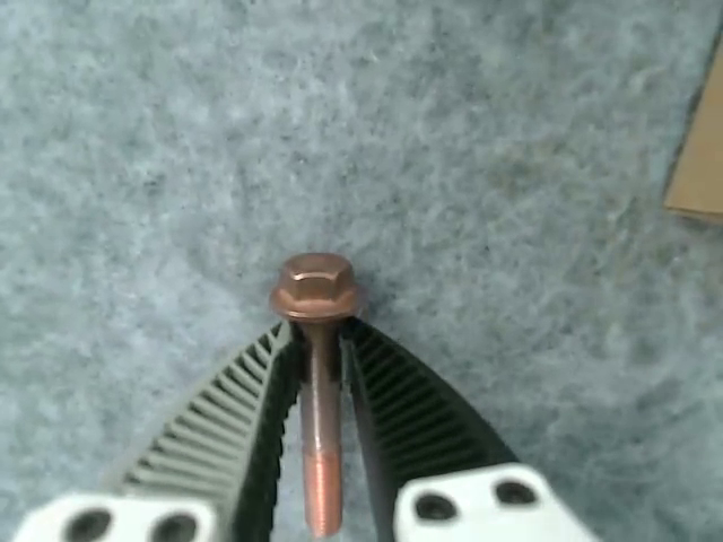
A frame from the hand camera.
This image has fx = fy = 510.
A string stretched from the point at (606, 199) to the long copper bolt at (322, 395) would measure 9 centimeters.
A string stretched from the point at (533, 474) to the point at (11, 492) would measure 14 centimeters.
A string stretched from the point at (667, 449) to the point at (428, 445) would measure 9 centimeters.
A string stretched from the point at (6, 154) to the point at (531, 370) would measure 14 centimeters.
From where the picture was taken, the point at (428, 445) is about 9 centimeters away.
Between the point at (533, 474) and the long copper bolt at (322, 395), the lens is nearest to the point at (533, 474).
